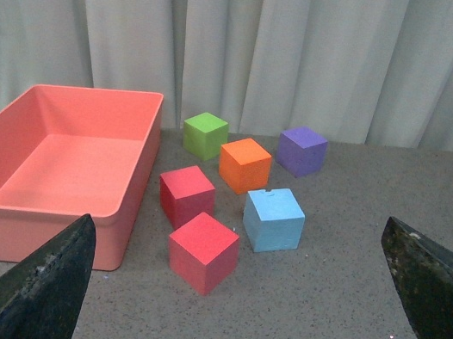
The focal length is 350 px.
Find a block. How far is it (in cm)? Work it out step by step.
Pixel: (203, 248)
Endpoints: (180, 227), (227, 275)
Size in pixels = √((227 - 180)² + (275 - 227)²) = 67 px
Real size ≈ 8.1 cm
Distance from the camera = focal length × real size / size in pixels = 350 × 8.1 / 67 = 42.3 cm
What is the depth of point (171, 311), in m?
0.380
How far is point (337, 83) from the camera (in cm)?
65.1
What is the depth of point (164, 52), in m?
0.643
